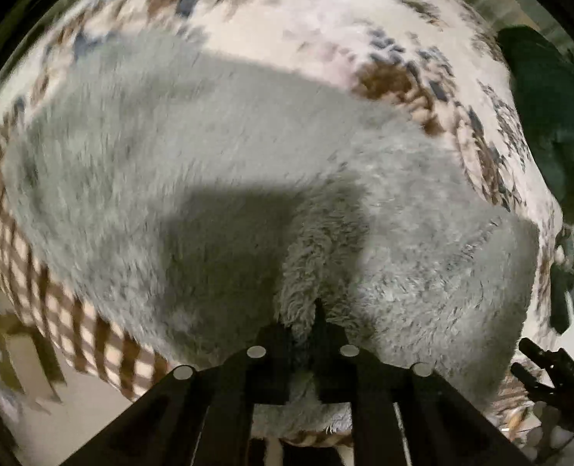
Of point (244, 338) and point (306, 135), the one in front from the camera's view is point (244, 338).
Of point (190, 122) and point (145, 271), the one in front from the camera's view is point (145, 271).
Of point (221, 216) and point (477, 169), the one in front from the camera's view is point (221, 216).
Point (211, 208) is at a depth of 15.9 centimeters.
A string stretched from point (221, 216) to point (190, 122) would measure 8.8 centimeters.
